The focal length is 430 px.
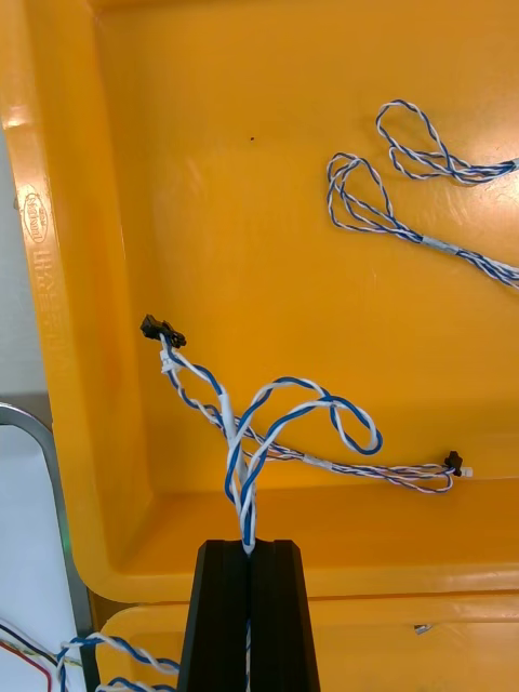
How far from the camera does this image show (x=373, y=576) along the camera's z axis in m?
0.198

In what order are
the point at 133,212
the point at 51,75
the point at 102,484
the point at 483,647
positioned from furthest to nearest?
the point at 483,647
the point at 133,212
the point at 102,484
the point at 51,75

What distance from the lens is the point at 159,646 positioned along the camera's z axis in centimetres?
24.4

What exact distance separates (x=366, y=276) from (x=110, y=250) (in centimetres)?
13.7

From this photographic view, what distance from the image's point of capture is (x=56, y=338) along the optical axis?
0.179m

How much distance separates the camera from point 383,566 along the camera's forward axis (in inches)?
7.78

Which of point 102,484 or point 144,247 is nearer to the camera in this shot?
point 102,484

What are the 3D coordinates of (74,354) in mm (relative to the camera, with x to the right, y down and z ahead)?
(-74, 3, 180)

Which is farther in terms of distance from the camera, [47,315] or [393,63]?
[393,63]

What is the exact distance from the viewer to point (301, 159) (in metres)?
0.221

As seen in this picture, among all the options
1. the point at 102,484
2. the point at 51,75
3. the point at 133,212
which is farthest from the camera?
the point at 133,212

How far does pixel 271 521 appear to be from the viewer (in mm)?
233

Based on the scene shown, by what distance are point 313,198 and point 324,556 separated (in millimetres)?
181

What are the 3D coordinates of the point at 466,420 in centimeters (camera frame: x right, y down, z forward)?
(12.5, 4.3, 24.5)

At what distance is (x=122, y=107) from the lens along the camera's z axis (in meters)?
0.220

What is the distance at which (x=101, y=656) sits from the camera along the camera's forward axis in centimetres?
21.0

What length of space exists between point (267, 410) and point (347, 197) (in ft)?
0.410

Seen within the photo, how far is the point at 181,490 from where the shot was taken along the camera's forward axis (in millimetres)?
261

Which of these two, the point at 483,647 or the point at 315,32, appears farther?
the point at 483,647

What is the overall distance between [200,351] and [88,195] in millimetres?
99

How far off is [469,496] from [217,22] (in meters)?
0.288

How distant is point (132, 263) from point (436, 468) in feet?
0.691

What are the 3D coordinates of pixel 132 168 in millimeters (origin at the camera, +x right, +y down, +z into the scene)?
(-63, -95, 226)
